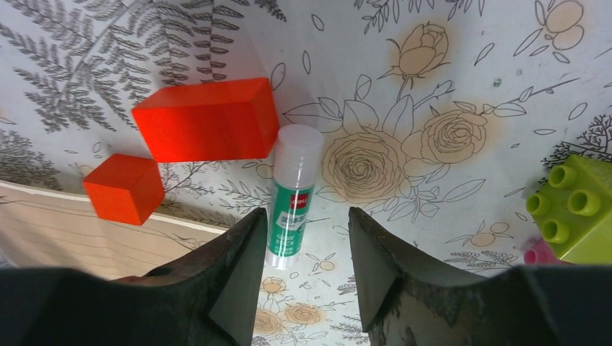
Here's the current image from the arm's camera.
Longest visible extent of the red block seen at column 209, row 122? 0.053 m
What's the red block seen at column 209, row 122's width? 0.032 m
Estimate how far from the lens the red block seen at column 209, row 122 is. 0.115 m
